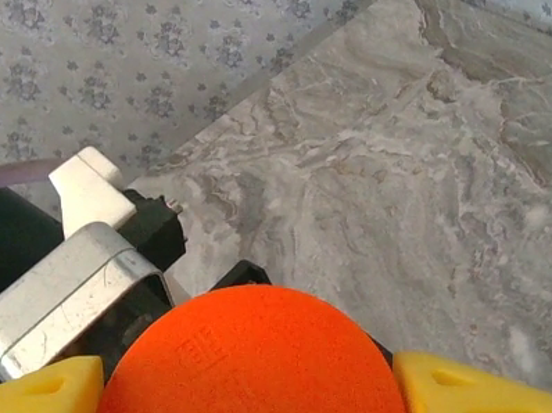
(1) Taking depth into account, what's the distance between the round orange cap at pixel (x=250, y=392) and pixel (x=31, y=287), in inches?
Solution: 3 inches
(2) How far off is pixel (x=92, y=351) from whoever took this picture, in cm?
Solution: 12 centimetres
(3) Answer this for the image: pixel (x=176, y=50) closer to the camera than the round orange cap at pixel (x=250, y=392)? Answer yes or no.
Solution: No
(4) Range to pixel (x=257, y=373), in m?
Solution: 0.08 metres
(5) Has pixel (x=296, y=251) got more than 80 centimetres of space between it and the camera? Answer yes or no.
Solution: No
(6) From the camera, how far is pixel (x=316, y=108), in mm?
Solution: 624 millimetres
